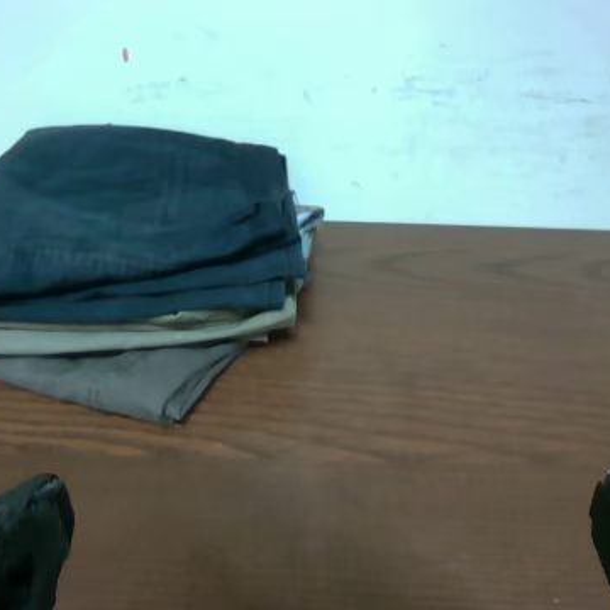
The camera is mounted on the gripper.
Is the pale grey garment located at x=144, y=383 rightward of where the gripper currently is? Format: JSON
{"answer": false}

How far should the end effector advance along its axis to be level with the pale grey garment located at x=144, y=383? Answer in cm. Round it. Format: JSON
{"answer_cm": 21}

